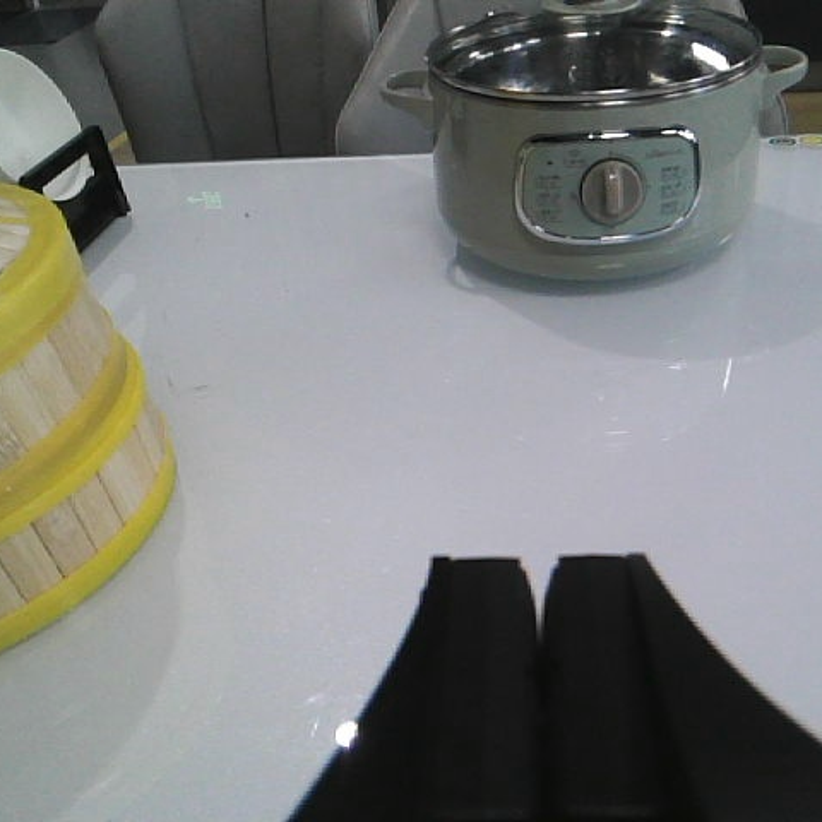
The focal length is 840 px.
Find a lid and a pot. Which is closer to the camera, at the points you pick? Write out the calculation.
Lid: pixel (651, 43), depth ≈ 60.7 cm
Pot: pixel (598, 137), depth ≈ 52.4 cm
Comparison: 52.4 < 60.7
Closer: pot
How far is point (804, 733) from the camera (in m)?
0.076
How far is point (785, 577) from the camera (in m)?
0.382
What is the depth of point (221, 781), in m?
0.324
